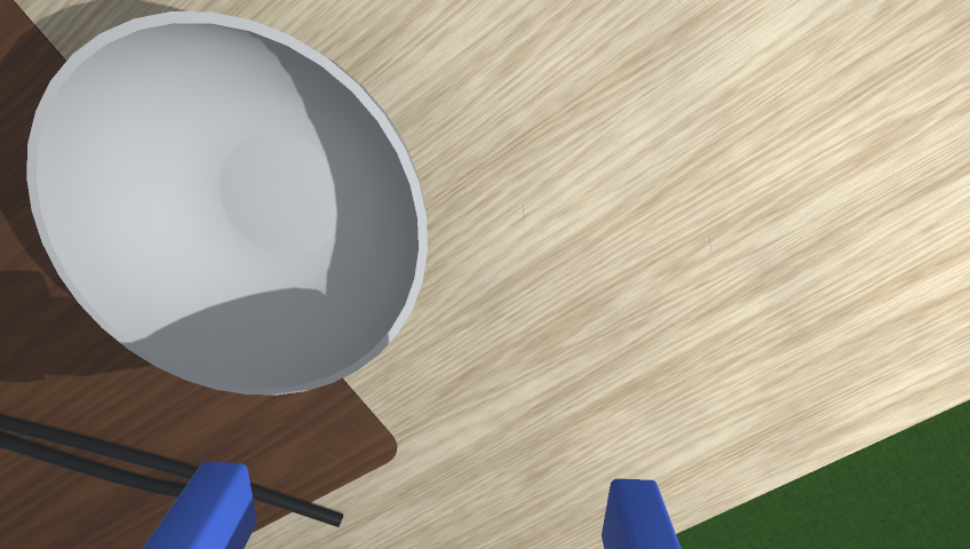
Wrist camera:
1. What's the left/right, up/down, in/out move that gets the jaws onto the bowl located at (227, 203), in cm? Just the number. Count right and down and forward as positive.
-9.6, -3.2, +12.3
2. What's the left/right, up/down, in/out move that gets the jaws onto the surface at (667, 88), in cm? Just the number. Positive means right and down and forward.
+8.0, -7.6, +12.7
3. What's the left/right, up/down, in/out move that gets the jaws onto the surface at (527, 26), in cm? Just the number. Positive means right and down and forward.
+2.6, -9.8, +12.8
